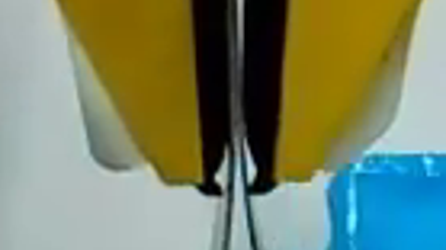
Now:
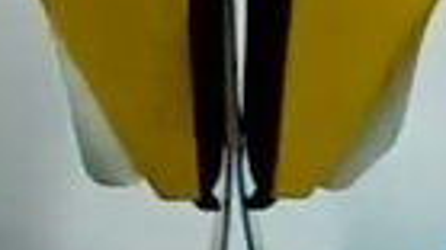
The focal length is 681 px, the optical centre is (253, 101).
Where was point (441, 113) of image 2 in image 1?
hidden
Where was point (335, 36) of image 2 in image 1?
moved
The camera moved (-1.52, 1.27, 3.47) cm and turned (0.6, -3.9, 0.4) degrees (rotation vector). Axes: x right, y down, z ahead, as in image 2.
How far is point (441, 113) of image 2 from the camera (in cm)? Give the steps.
Match in image 1: hidden, so can't triangulate
Estimated depth ~ 22.2 cm
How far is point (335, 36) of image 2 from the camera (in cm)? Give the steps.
Match in image 1: it moved, so can't triangulate
Estimated depth ~ 5.7 cm
